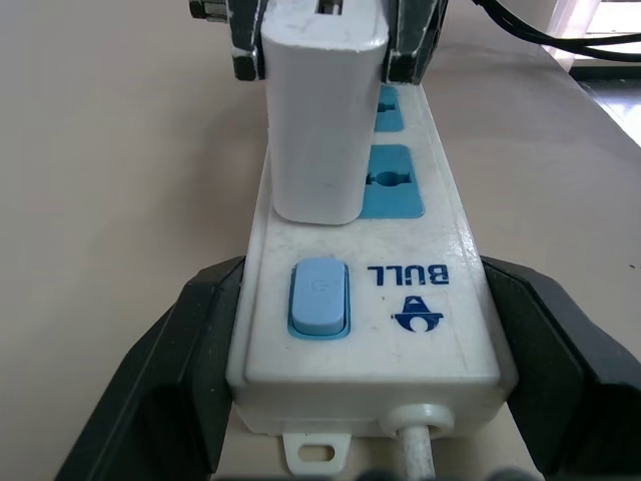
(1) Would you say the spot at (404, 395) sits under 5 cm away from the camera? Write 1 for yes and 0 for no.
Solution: 0
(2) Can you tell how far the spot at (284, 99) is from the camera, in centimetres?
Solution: 7.6
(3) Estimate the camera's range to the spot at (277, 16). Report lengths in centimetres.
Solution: 7.3
